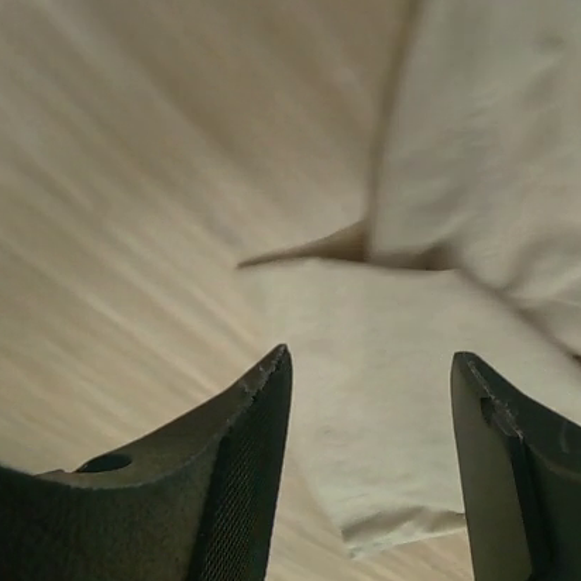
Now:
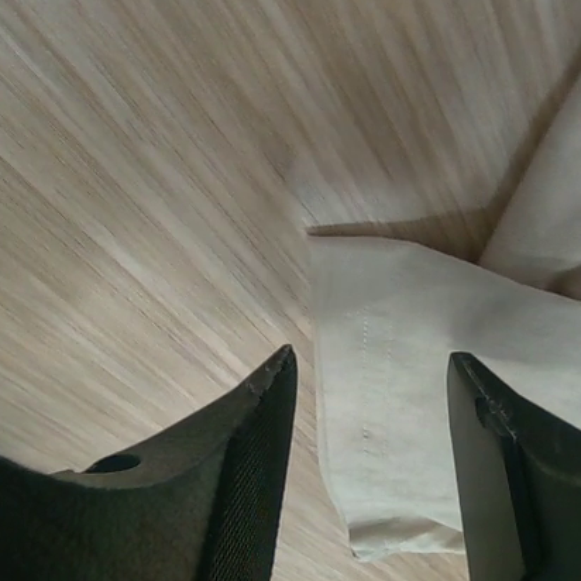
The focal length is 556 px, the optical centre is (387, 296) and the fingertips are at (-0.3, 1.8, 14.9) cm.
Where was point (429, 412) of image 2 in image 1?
[369, 397]
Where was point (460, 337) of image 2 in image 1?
[367, 323]
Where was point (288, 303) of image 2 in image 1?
[234, 326]
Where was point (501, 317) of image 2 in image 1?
[390, 299]
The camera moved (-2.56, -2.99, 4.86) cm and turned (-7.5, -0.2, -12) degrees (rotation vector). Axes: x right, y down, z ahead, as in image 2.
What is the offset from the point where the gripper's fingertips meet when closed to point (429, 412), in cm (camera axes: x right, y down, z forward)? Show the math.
Same point in image 1: (369, 397)
Lens distortion: small
Corrected for the turn = (369, 397) rotated by (7.5, 0.2, 12) degrees = (358, 318)
Shift in y = 318 − 412 = -94 px
Pixels from centre = 318 − 296 = 22 px
Depth = (focal length × move down − pixels from centre × move ahead) ÷ shift = (556 × (-2.99) − 22 × 4.86) ÷ (-94) = (-1662.44 − 106.92) ÷ (-94) = -1769.36 ÷ (-94) = 18.8 cm
Right of the camera = (x − centre x) × depth ÷ focal length = (429 − 387) × 18.8 ÷ 556 = 1.4 cm
Down from the camera = (y − centre y) × depth ÷ focal length = (412 − 296) × 18.8 ÷ 556 = 3.9 cm
From the fingertips = (right, down, depth) − fingertips = (1.4, 3.9, 18.8) − (-0.3, 1.8, 14.9) = (1.7, 2.1, 3.9) cm
Between the fingers? no
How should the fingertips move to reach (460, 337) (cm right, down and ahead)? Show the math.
Same point in image 1: (367, 323)
Lens distortion: small
Corrected for the turn = (367, 323) rotated by (7.5, 0.2, 12) degrees = (371, 246)
Shift in y = 246 − 337 = -91 px
Pixels from centre = 246 − 296 = -50 px
Depth = (focal length × move down − pixels from centre × move ahead) ÷ shift = (556 × (-2.99) − (-50) × 4.86) ÷ (-91) = (-1662.44 − (-243)) ÷ (-91) = -1419.44 ÷ (-91) = 15.6 cm
Right of the camera = (x − centre x) × depth ÷ focal length = (460 − 387) × 15.6 ÷ 556 = 2.0 cm
Down from the camera = (y − centre y) × depth ÷ focal length = (337 − 296) × 15.6 ÷ 556 = 1.2 cm
From the fingertips = (right, down, depth) − fingertips = (2.0, 1.2, 15.6) − (-0.3, 1.8, 14.9) = (2.3, -0.6, 0.7) cm
Between the fingers? maybe
